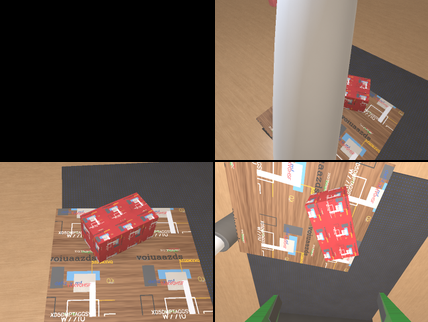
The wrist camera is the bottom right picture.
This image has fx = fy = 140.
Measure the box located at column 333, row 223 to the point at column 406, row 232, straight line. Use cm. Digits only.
28.1

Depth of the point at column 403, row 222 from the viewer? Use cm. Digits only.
43.0

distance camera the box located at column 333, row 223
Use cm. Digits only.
35.3

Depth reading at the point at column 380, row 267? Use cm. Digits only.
55.2

